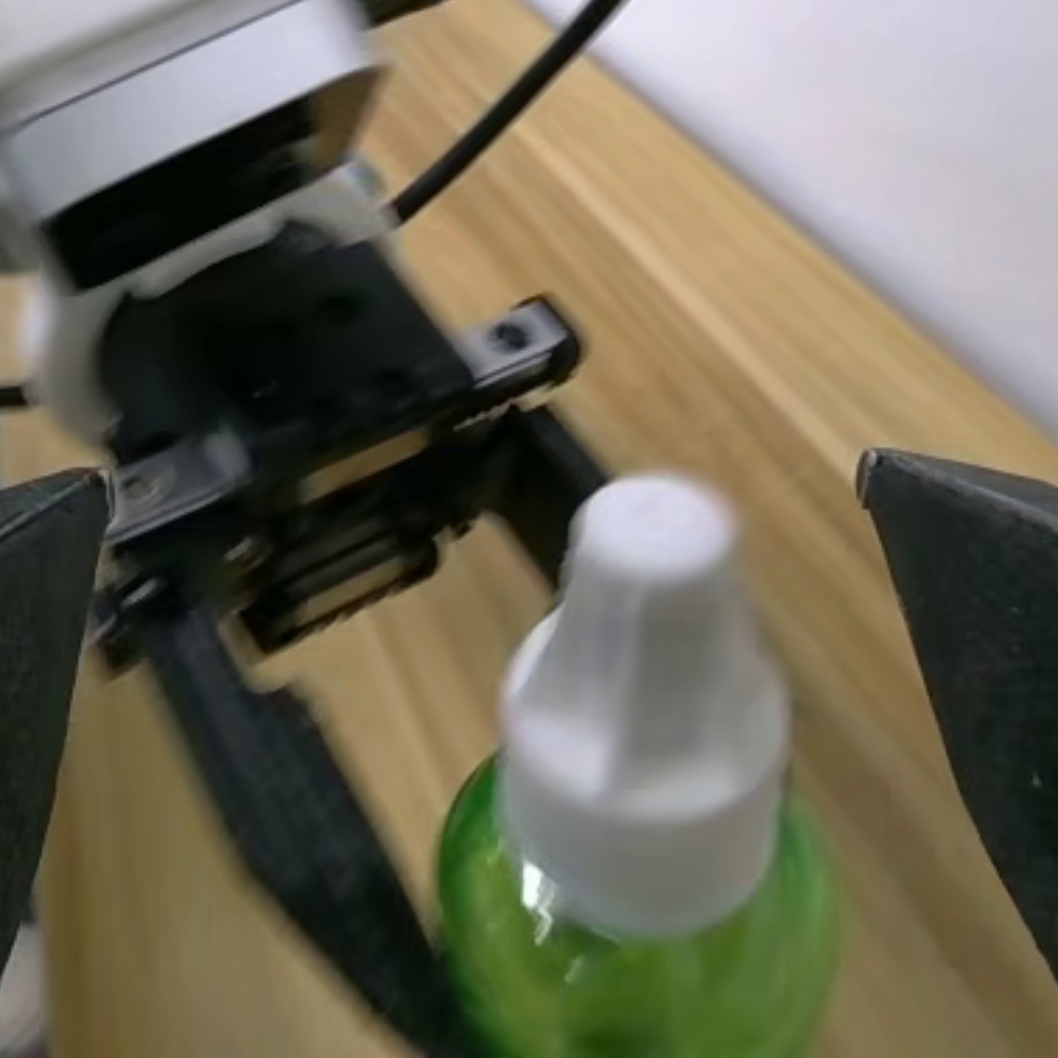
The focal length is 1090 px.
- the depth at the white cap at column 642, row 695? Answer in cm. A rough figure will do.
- 9 cm
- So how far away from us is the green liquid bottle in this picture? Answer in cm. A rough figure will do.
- 10 cm
